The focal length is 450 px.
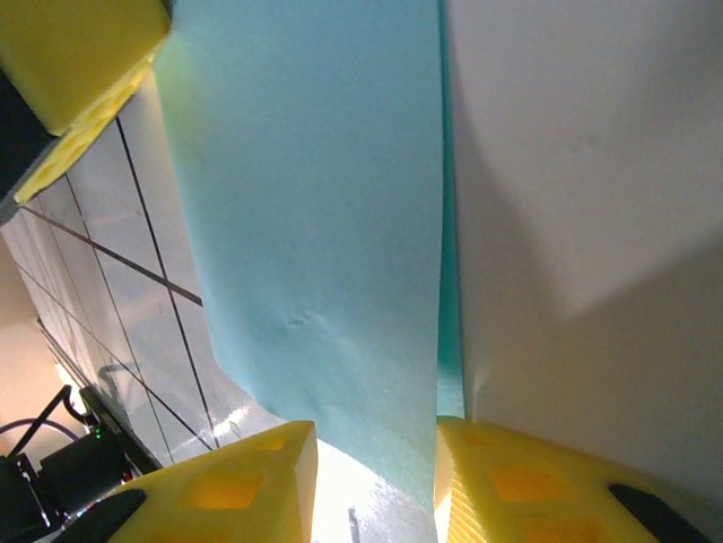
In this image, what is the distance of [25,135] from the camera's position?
9.4 centimetres

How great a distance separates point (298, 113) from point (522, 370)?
65 millimetres

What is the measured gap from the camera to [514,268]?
6.9cm

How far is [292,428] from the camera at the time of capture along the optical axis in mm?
85

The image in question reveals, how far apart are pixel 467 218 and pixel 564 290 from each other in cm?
1.8

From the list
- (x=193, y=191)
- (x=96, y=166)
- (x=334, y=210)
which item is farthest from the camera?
(x=96, y=166)

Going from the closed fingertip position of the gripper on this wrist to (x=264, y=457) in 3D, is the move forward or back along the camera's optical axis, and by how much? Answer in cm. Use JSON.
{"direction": "back", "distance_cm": 1.9}

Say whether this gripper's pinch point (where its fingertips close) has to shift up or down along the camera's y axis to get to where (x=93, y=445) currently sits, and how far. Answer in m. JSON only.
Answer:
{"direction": "down", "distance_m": 0.130}

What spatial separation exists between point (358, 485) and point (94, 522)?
87 millimetres

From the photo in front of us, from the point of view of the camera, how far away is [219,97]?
0.354 feet

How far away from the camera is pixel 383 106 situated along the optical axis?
7.5 centimetres

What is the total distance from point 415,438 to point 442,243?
5.1 centimetres

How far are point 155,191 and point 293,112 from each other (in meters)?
0.089

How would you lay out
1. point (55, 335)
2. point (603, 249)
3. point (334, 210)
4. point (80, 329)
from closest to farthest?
point (603, 249)
point (334, 210)
point (80, 329)
point (55, 335)

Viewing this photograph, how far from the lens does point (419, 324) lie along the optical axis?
0.291ft

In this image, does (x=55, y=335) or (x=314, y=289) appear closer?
(x=314, y=289)

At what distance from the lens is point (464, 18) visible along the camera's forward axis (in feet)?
0.197

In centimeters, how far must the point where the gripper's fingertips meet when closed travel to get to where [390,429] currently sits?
1.7

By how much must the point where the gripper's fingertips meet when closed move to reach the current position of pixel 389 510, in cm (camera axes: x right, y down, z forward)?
(0.6, 3.2, 3.2)

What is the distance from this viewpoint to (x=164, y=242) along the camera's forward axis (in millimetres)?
171

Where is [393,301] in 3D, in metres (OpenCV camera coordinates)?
(0.007, 0.005, 0.092)

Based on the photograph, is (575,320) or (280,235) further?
(280,235)

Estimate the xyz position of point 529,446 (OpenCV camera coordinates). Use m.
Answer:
(0.028, 0.029, 0.075)

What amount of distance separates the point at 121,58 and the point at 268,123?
1.48 inches

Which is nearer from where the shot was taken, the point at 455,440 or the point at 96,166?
the point at 455,440

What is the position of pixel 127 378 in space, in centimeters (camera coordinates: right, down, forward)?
(-17.2, 7.5, 32.5)

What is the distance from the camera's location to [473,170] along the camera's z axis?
0.222 ft
